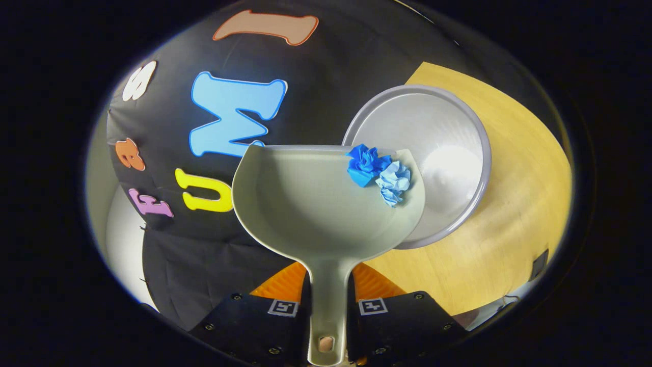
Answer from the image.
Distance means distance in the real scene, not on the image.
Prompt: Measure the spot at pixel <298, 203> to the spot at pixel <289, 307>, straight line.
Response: I get 12 cm.

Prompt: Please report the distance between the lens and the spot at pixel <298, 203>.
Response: Depth: 17 cm.

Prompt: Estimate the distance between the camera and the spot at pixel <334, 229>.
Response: Estimated at 16 cm.

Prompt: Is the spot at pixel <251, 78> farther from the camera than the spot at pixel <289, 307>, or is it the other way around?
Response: The spot at pixel <251, 78> is further.

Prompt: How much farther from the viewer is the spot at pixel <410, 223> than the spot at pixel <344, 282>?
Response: Close to 3 cm.

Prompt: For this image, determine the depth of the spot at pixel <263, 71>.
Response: The spot at pixel <263, 71> sits about 33 cm away.

